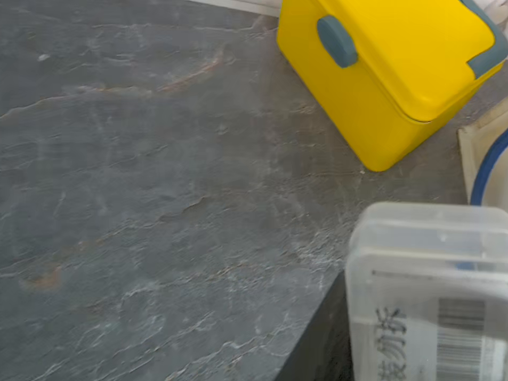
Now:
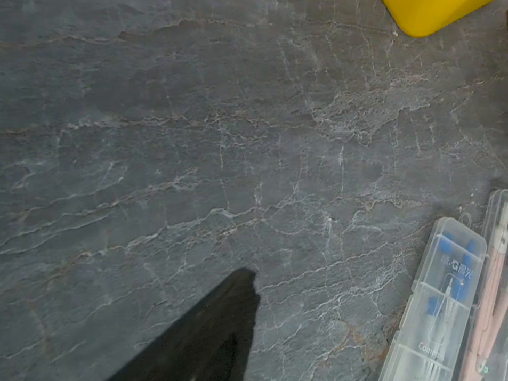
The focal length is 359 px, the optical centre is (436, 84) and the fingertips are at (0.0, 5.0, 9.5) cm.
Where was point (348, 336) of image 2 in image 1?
out of view
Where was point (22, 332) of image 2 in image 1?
out of view
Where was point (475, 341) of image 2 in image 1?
out of view
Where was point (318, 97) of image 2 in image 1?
[302, 237]
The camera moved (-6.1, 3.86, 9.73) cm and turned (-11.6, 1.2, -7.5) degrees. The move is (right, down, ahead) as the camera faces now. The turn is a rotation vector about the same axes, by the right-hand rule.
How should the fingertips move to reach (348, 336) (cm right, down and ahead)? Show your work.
In image 1: out of view, so can't triangulate
Depth by eye ≈ 21.7 cm
Right of the camera ≈ -5.4 cm
Down from the camera ≈ 14.3 cm
From the fingertips = (right, down, depth) - fingertips = (-5.4, 14.3, 21.7) - (0.0, 5.0, 9.5) = (-5.4, 9.3, 12.2) cm
Would the fingertips close on that exact spot? no
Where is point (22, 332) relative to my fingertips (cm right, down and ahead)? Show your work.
In image 1: out of view, so can't triangulate
Depth by eye ≈ 15.3 cm
Right of the camera ≈ -17.7 cm
Down from the camera ≈ 9.9 cm
From the fingertips = (right, down, depth) - fingertips = (-17.7, 9.9, 15.3) - (0.0, 5.0, 9.5) = (-17.7, 4.9, 5.8) cm
Would the fingertips close on that exact spot? no
